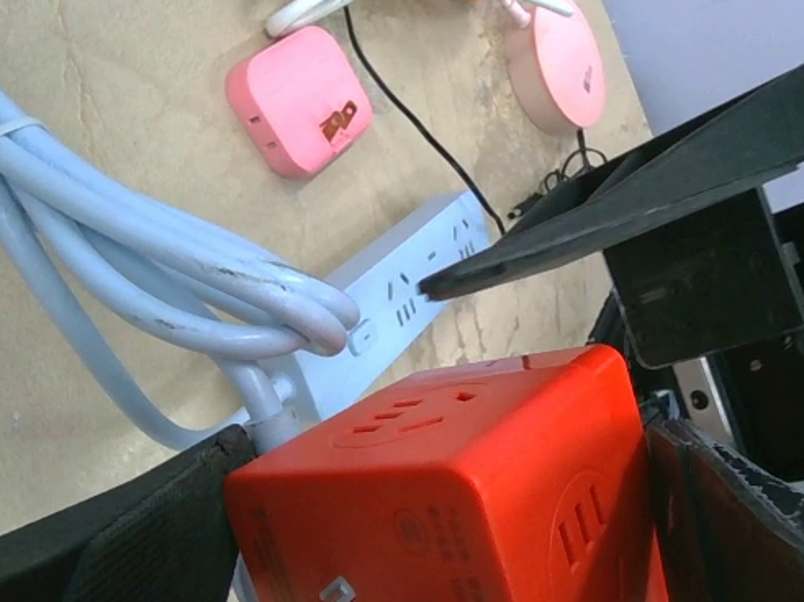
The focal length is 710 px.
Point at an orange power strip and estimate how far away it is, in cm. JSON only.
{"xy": [457, 498], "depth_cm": 9.5}
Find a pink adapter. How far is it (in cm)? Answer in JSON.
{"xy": [298, 100], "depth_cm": 31.9}
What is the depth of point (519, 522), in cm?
9.9
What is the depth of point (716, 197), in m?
0.151
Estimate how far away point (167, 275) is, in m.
0.150
